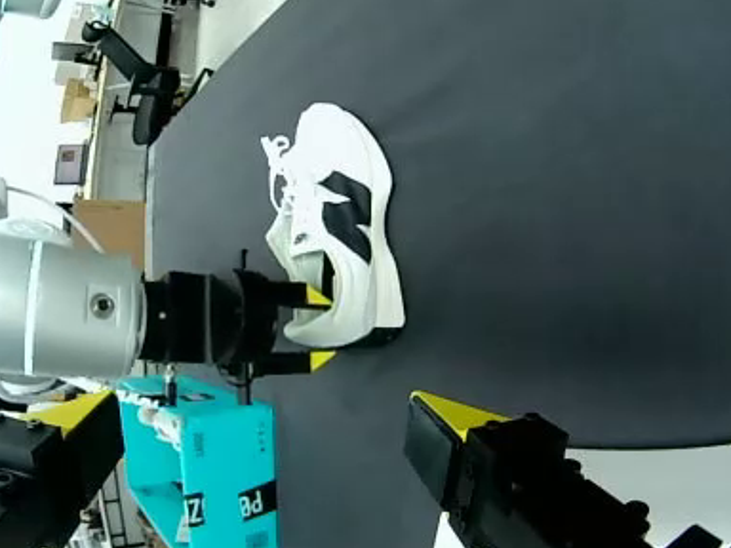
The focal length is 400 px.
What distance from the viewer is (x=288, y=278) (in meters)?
0.568

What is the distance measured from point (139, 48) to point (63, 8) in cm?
99.0

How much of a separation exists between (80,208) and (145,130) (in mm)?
677

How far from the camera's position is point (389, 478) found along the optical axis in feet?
1.409

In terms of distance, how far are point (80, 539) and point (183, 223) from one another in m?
3.286

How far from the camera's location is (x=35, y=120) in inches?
93.80

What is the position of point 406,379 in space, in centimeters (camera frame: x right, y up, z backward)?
(4.7, -11.3, -42.4)

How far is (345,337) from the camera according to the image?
15.94 inches

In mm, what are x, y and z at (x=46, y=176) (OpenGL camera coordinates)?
(-2581, 802, -2471)

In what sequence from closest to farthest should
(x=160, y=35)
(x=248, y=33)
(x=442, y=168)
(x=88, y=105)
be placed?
(x=442, y=168)
(x=248, y=33)
(x=88, y=105)
(x=160, y=35)

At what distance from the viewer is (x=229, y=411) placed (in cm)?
54.7

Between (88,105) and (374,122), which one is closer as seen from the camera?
(374,122)

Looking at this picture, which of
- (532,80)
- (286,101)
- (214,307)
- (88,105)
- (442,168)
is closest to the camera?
(214,307)

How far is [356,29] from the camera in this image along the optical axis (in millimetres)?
472

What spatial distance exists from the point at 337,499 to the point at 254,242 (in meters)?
0.420

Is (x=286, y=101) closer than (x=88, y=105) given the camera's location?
Yes

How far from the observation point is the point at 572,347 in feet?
1.002

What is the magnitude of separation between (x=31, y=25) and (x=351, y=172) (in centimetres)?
418.4

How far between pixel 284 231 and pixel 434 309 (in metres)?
0.177

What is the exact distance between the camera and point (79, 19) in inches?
100.23

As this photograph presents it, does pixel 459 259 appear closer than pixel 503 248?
No

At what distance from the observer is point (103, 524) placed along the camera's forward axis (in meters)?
2.205

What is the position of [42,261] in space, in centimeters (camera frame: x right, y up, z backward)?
(-19.5, 0.5, -18.8)
